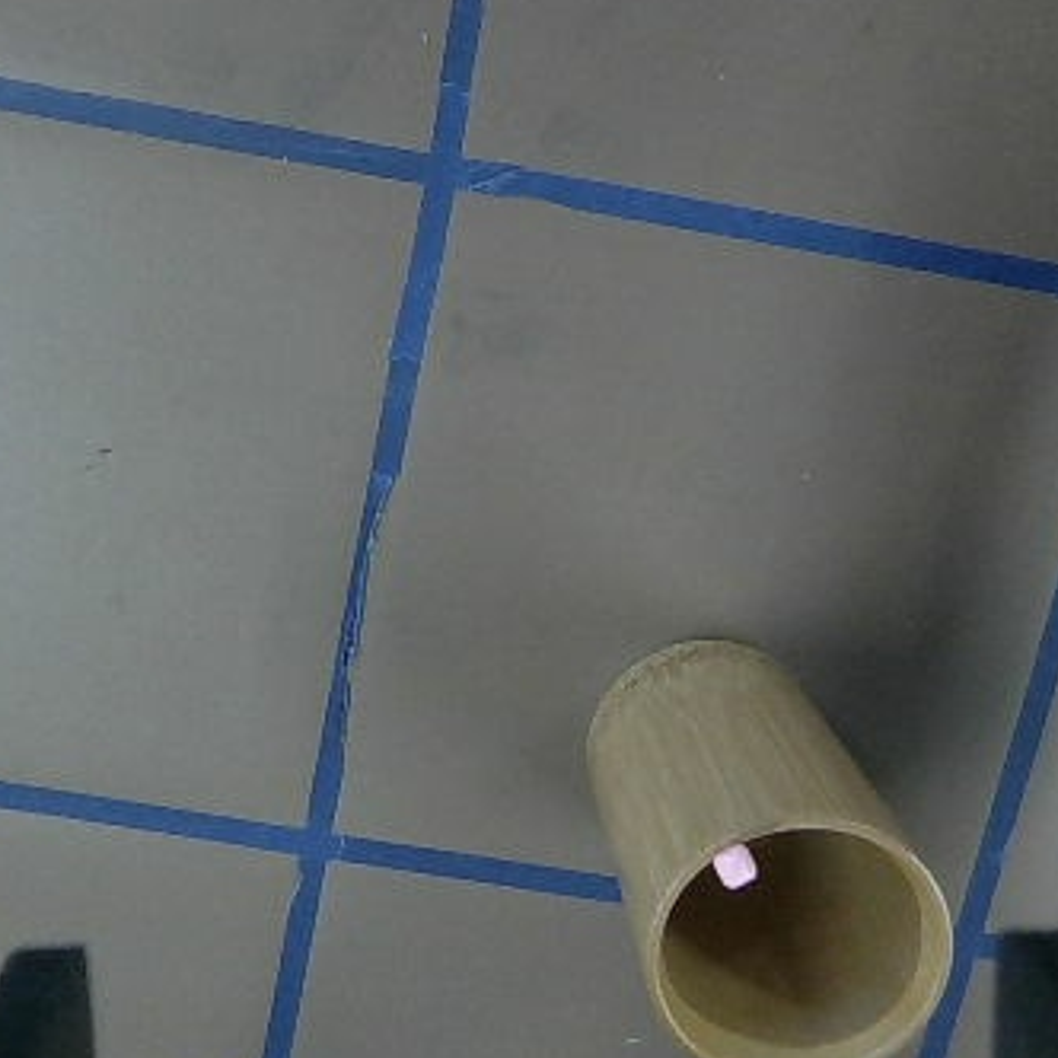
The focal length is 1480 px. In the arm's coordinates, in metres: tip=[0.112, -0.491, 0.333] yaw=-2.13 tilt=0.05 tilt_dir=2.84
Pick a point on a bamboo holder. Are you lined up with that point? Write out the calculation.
Bamboo holder: pixel (788, 922)
Going straight down, the gripper lands at: (448, 447)
Gap right in the picture ≈ 0.102 m
Gap up in the picture ≈ -0.144 m
Picture right, in the arm's axes = (cos(yaw), sin(yaw)) = (cos(-2.13), sin(-2.13)) = (-0.531, -0.848)
Picture up, in the arm's axes = (-sin(yaw), cos(yaw)) = (0.848, -0.531)
Move = gap right × picture right + gap up × picture up = 0.102 × (-0.531, -0.848) + (-0.144) × (0.848, -0.531) = (-0.176, -0.010) m
Goal = tip + move = (0.112, -0.491) + (-0.176, -0.010) = (-0.064, -0.501) m
Distance to move = √((-0.176)² + (-0.010)²) = 0.176 m
Lined up (within 0.02 m)? 0.176 ≥ 0.02, so no
